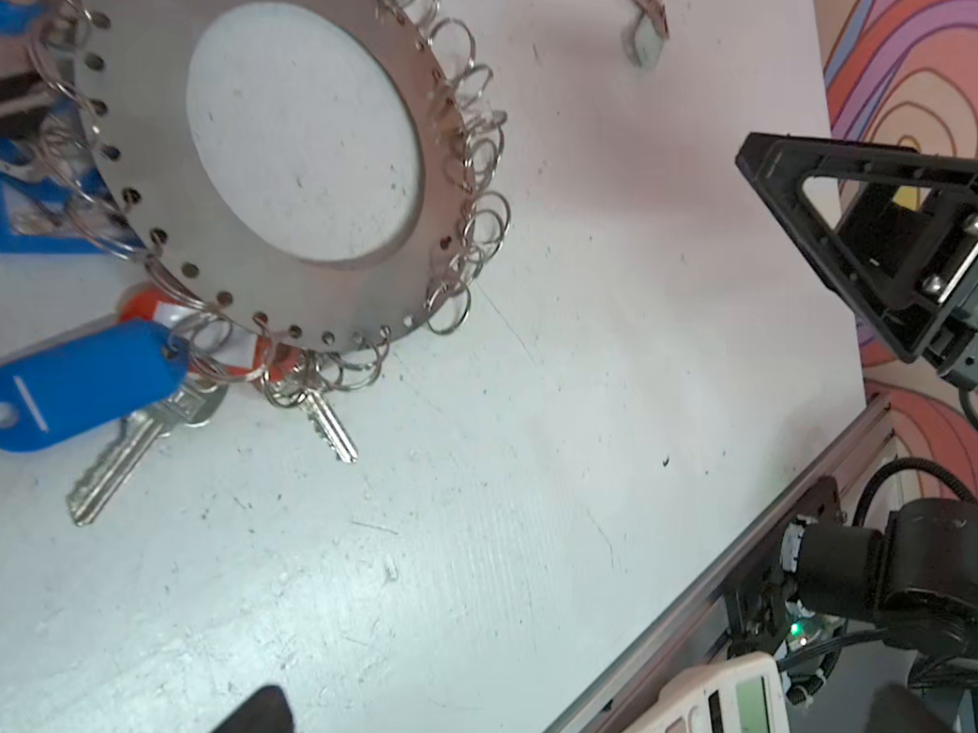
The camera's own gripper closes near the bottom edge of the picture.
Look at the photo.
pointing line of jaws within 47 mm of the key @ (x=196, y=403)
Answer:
no
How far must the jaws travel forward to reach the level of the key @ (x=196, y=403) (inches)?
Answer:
4.1 in
